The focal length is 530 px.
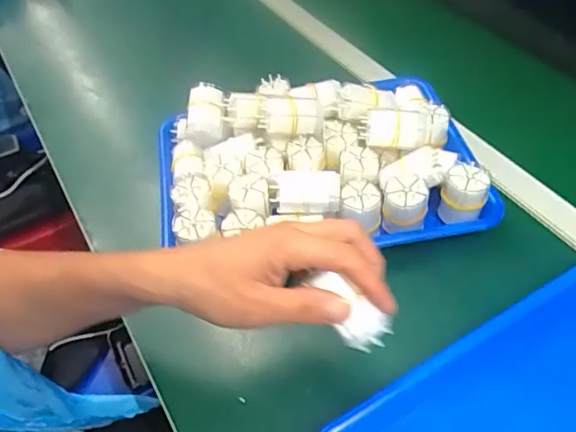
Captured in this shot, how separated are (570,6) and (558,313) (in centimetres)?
59.8

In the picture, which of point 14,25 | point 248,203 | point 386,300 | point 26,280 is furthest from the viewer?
point 14,25

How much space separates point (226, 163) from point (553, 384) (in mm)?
350

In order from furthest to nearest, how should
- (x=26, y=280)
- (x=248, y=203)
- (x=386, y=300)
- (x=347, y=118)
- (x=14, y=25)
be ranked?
1. (x=14, y=25)
2. (x=347, y=118)
3. (x=248, y=203)
4. (x=26, y=280)
5. (x=386, y=300)

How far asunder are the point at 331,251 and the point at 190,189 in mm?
212

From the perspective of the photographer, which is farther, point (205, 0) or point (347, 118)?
point (205, 0)

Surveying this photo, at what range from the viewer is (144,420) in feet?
1.81

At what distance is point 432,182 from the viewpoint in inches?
20.15

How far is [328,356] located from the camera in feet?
1.63

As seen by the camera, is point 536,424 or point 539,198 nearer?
point 536,424

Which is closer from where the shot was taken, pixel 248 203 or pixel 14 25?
pixel 248 203

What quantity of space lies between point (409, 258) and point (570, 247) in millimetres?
154

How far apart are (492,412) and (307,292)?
0.20 meters

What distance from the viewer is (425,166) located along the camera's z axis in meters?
0.51

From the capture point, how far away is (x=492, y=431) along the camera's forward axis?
0.42 metres

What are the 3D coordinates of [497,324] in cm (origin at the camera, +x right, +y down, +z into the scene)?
(17.2, 8.9, 43.1)

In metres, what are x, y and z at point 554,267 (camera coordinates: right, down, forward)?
(0.254, 0.049, 0.502)

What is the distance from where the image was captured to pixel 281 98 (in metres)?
0.55

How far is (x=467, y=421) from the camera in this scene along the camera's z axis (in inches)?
16.72

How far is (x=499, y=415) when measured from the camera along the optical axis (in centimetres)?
41.8

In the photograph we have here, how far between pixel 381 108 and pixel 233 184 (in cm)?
17.0

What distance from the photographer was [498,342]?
0.43m

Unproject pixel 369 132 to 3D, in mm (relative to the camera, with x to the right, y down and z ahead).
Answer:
(83, -85, 536)
